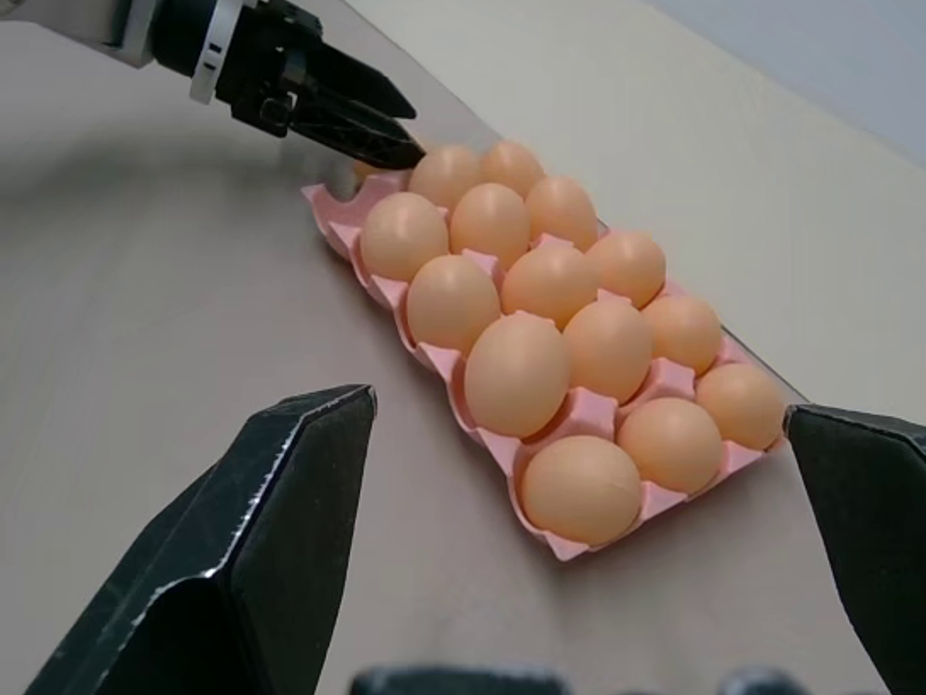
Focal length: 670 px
**How wide should I open the fingers to get around the egg at [583, 485]?**
4.3 centimetres

**The egg at [583, 485] is how far from the camera?**
23.7 centimetres

